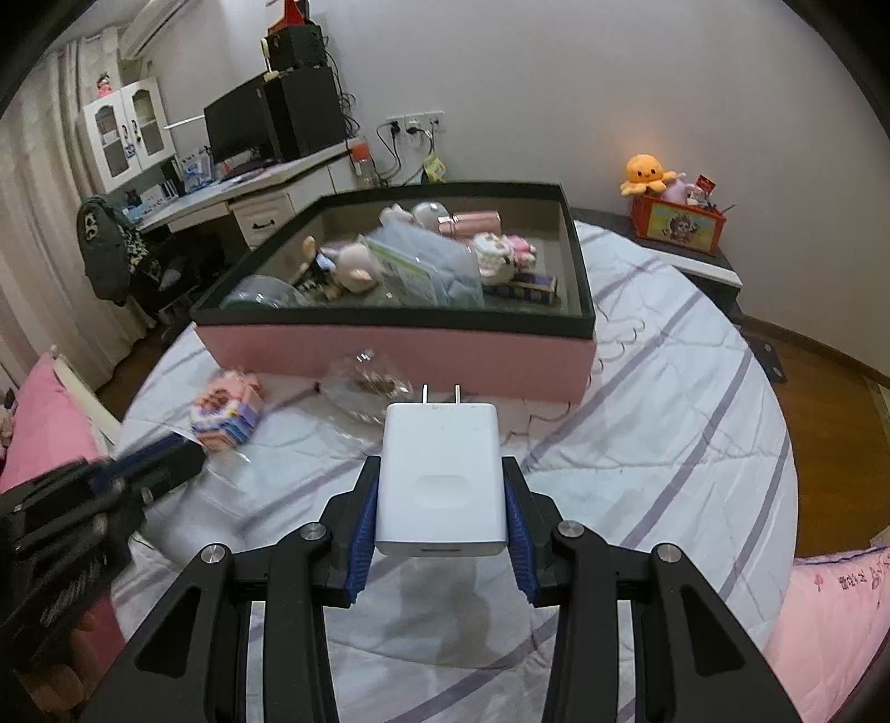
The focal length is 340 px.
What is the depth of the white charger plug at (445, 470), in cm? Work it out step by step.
Real size ≈ 3.7 cm
Edge pixels: (380, 470), (502, 470)
Size in pixels = 502 - 380 = 122 px
Depth = focal length * real size / size in pixels = 340 * 3.7 / 122 = 10.3 cm
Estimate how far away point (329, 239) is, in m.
0.379
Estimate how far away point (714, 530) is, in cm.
11.7
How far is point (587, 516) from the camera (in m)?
0.140
